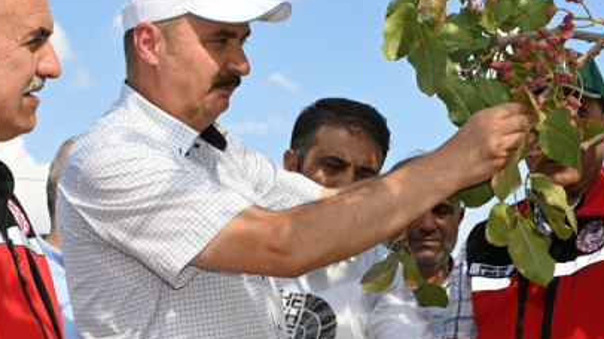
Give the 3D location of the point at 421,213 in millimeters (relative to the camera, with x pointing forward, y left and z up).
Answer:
(3145, -314, -115)

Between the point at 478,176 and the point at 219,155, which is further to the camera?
the point at 219,155

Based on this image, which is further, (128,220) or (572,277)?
(572,277)

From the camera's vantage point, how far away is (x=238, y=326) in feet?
10.8

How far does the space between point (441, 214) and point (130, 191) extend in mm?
2453

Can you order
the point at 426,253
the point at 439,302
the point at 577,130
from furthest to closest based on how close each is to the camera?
the point at 426,253, the point at 439,302, the point at 577,130

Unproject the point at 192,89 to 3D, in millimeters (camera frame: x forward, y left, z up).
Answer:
(3597, 325, 236)

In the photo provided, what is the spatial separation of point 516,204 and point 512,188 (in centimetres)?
7

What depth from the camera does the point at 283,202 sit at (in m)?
4.08

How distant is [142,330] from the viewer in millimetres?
3222

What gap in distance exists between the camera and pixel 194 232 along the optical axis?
313 centimetres

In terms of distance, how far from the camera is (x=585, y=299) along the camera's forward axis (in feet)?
13.0

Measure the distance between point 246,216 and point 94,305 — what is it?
20.1 inches

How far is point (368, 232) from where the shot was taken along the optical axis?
310 cm

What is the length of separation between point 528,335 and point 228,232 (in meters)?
1.38

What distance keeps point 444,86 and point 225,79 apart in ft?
2.80

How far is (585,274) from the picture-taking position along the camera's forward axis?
4024 mm

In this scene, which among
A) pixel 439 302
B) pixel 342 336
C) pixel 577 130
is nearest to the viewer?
pixel 577 130

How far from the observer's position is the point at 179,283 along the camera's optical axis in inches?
125

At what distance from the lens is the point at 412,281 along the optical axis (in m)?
3.40

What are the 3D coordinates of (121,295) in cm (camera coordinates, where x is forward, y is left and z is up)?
(327, 49, -34)

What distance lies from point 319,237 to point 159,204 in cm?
43

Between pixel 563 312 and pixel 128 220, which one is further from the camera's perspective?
pixel 563 312
